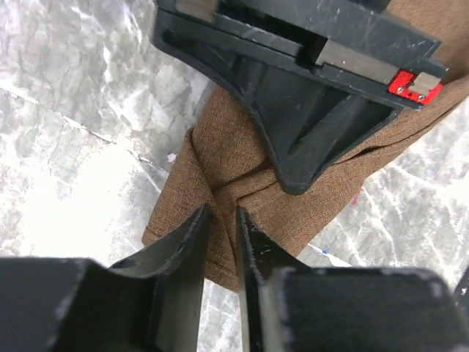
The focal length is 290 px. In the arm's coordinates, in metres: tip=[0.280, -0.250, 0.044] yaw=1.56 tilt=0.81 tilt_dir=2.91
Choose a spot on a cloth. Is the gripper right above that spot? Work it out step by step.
Cloth: pixel (222, 169)
Spot straight below the gripper: (215, 204)
Error right in the picture ≈ 0.005 m
Error up in the picture ≈ 0.020 m
Picture right, in the arm's axes = (cos(yaw), sin(yaw)) = (cos(1.56), sin(1.56)) = (0.011, 1.000)
Picture up, in the arm's axes = (-sin(yaw), cos(yaw)) = (-1.000, 0.011)
Move = error right * picture right + error up * picture up = 0.005 * (0.011, 1.000) + 0.020 * (-1.000, 0.011) = (-0.020, 0.005) m
Target = tip + move = (0.280, -0.250) + (-0.020, 0.005) = (0.260, -0.245) m
Distance to move = sqrt((-0.020)^2 + 0.005^2) = 0.021 m
Lined up (within 0.02 m)? 0.021 >= 0.02, so no
